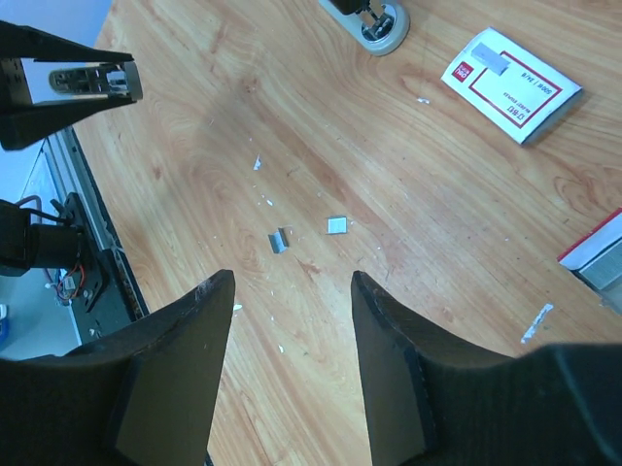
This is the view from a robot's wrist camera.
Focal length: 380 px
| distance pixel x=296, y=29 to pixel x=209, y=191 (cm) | 17.8 |
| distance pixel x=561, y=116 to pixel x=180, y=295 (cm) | 36.6 |
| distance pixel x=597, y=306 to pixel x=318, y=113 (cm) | 23.1 |
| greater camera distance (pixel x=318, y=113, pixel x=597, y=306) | pixel x=318, y=113 |
